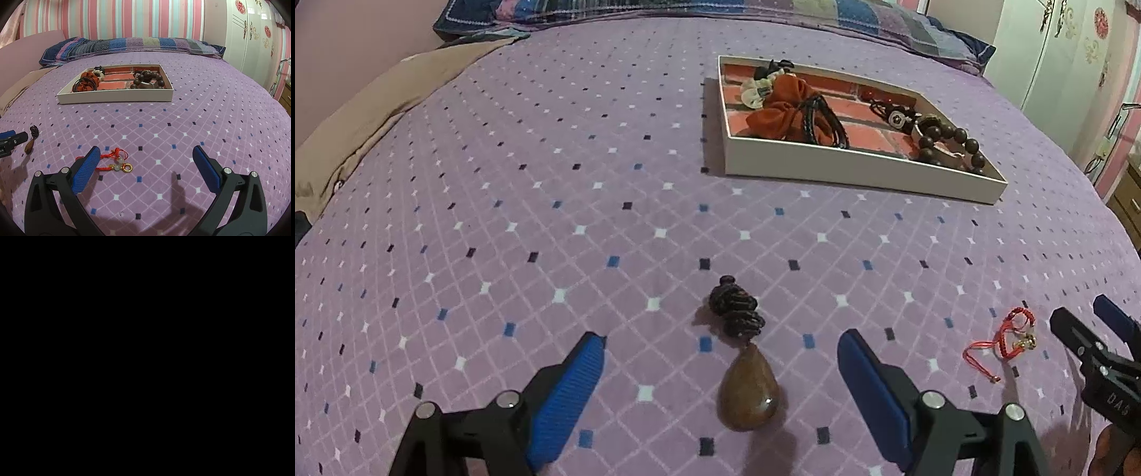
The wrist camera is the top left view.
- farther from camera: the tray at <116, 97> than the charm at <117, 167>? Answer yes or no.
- Yes
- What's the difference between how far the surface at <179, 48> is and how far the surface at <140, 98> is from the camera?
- Approx. 67.1 cm
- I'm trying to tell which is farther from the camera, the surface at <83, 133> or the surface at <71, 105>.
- The surface at <71, 105>
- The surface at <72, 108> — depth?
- Approx. 25.3 cm
